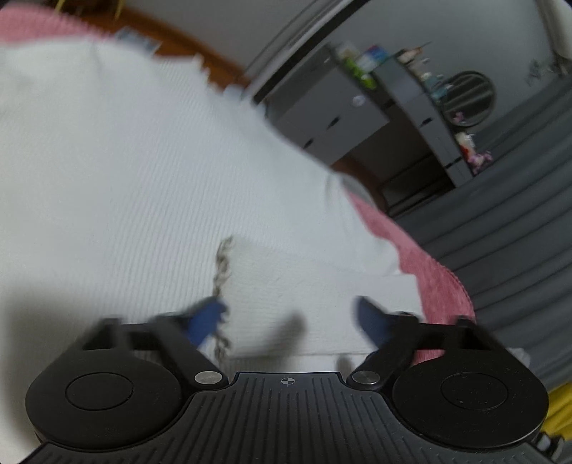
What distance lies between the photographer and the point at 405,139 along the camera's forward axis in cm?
165.8

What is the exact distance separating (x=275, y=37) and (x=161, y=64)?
1347mm

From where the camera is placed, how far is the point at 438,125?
1136 mm

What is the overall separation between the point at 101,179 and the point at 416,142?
77.15 inches

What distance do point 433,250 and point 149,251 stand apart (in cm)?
170.7

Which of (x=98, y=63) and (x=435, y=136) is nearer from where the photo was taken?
(x=98, y=63)

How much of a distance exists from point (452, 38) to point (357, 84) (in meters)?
0.794

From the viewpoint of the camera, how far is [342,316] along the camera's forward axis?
0.227 m

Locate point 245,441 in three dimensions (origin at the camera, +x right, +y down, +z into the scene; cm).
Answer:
(-0.8, 4.1, 4.2)

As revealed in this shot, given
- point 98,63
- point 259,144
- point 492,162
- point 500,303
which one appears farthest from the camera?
point 492,162

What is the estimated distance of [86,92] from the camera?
0.468 feet

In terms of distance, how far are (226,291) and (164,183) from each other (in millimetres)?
87

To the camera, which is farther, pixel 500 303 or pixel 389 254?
pixel 500 303

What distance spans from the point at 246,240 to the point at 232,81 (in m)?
1.466

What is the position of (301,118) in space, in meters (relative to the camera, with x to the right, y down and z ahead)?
(0.067, -0.555, 1.161)

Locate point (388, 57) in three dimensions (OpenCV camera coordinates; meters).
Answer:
(0.547, -0.975, 1.130)

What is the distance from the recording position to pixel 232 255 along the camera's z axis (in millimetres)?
184

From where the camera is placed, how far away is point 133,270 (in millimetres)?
134

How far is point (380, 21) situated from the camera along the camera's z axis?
3.273ft

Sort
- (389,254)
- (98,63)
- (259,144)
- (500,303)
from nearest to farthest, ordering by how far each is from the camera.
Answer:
(98,63), (259,144), (389,254), (500,303)

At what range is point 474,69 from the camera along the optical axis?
1.107 meters

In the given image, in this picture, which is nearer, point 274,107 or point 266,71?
point 266,71

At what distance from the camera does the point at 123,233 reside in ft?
0.452
